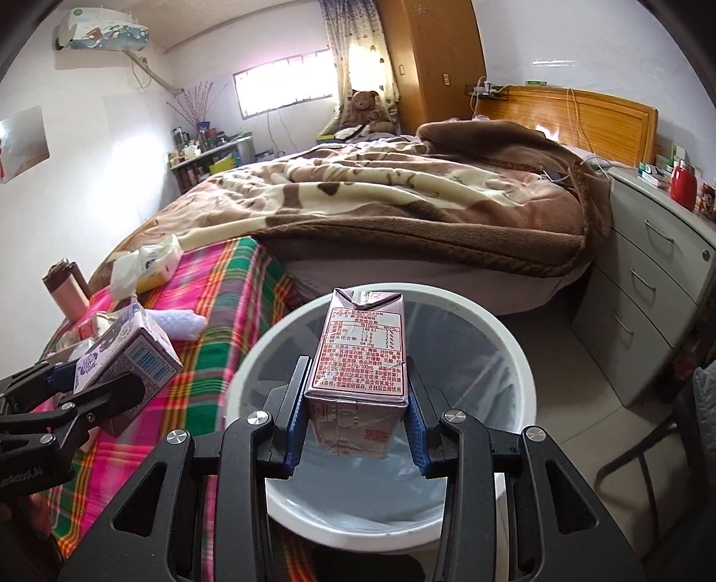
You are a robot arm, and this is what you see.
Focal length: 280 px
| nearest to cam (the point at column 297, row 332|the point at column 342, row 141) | The point at column 297, row 332 |
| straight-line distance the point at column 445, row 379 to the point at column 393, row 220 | 323 millimeters |
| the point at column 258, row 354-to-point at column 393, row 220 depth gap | 260 millimeters |
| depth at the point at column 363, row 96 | 1987 millimeters |
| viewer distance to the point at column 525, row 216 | 532 millimeters |
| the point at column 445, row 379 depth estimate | 278 millimeters |
